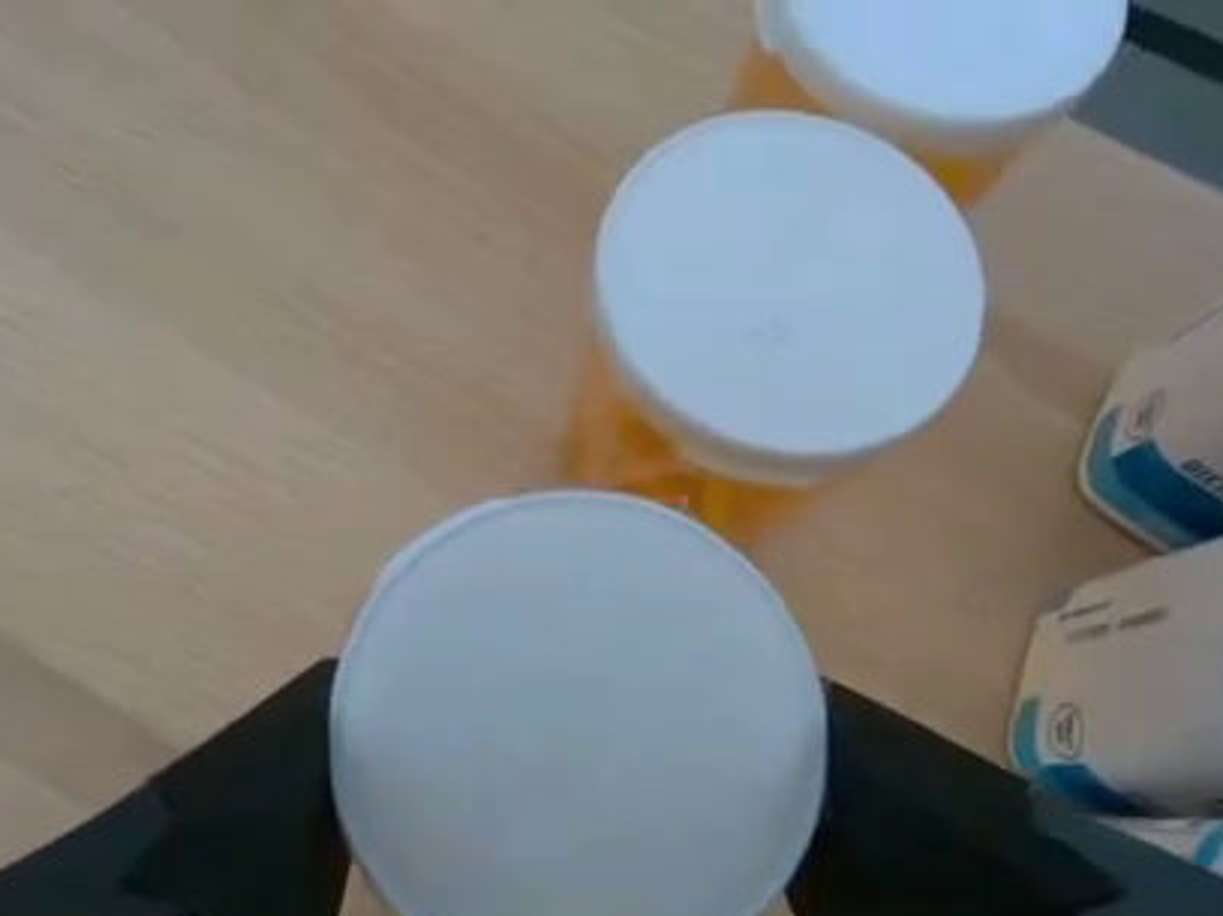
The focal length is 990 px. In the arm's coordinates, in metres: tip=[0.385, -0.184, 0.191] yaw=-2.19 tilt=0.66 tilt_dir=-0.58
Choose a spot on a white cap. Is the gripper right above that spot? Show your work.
White cap: pixel (578, 737)
Where the gripper would land: (562, 713)
Gap right in the picture ≈ 0.000 m
Gap up in the picture ≈ -0.005 m
Picture right, in the arm's axes = (cos(yaw), sin(yaw)) = (cos(-2.19), sin(-2.19)) = (-0.580, -0.814)
Picture up, in the arm's axes = (-sin(yaw), cos(yaw)) = (0.814, -0.580)
Move = gap right * picture right + gap up * picture up = 0.000 * (-0.580, -0.814) + (-0.005) * (0.814, -0.580) = (-0.004, 0.003) m
Target = tip + move = (0.385, -0.184) + (-0.004, 0.003) = (0.381, -0.181) m
Distance to move = sqrt((-0.004)^2 + 0.003^2) = 0.005 m
Lined up (within 0.02 m)? 0.005 < 0.02, so yes
